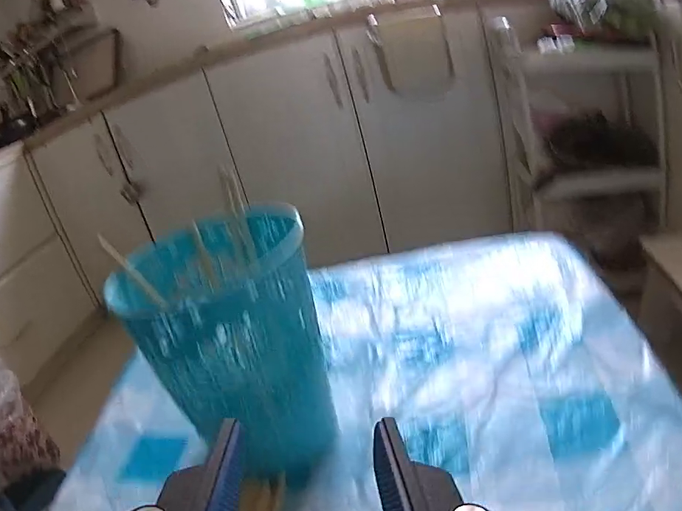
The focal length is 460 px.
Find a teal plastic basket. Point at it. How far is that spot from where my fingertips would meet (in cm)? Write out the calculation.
Where the fingertips would meet: at (314, 447), depth: about 12.9 cm
Teal plastic basket: at (234, 345), depth: about 23.6 cm
Ahead = object depth - fingertip depth = 23.6 - 12.9 = 10.7 cm
Right of the fingertips: about -4.1 cm
Down from the fingertips: about -2.4 cm
Straight-line distance = sqrt(ahead^2 + right^2 + down^2) = sqrt(10.7^2 + (-4.1)^2 + (-2.4)^2) = 11.7 cm
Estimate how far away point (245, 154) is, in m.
1.208
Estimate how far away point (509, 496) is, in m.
0.243
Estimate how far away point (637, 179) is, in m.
0.783
